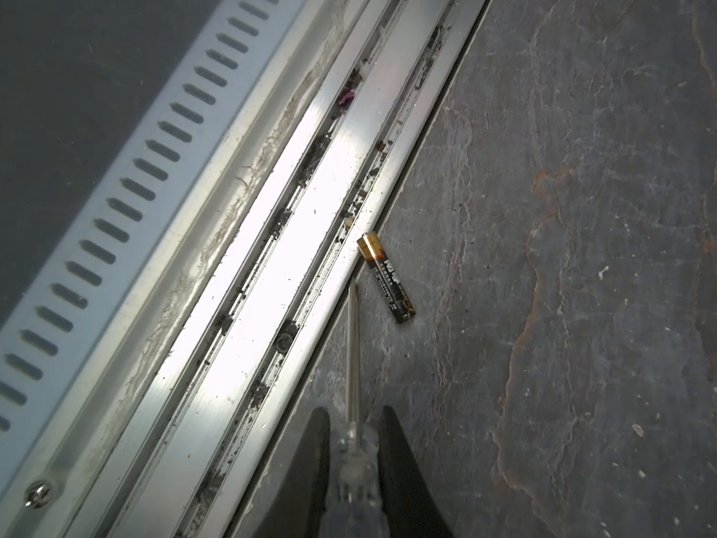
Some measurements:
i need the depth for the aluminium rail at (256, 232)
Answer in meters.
0.150 meters
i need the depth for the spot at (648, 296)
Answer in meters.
0.166 meters
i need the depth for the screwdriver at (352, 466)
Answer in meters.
0.075 meters
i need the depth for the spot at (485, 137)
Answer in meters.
0.166 meters
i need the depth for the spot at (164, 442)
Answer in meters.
0.137 meters
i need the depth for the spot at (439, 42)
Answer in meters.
0.172 meters
